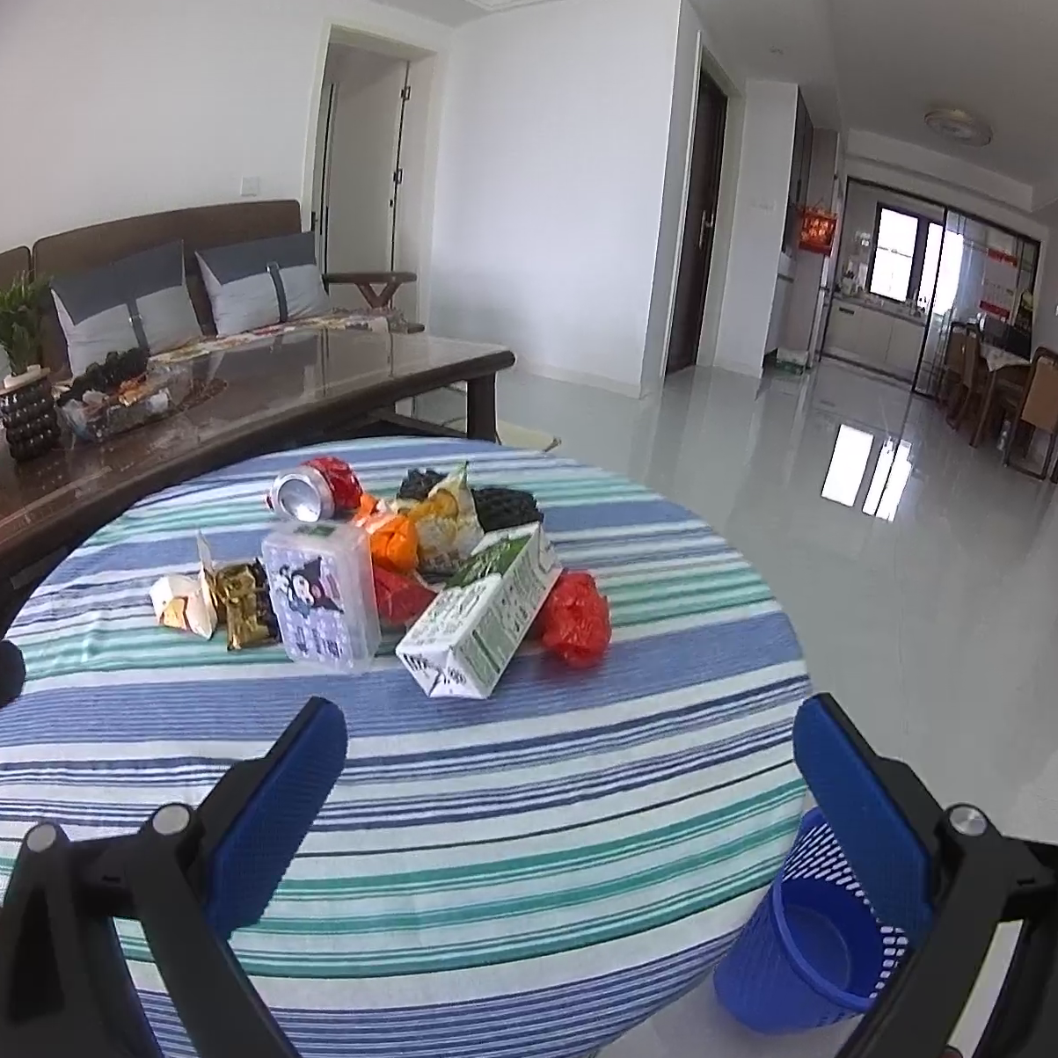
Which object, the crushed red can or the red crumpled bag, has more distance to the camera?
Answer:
crushed red can
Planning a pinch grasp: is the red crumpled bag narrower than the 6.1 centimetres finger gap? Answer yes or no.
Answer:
yes
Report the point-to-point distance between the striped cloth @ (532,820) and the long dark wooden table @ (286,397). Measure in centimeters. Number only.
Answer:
71.6
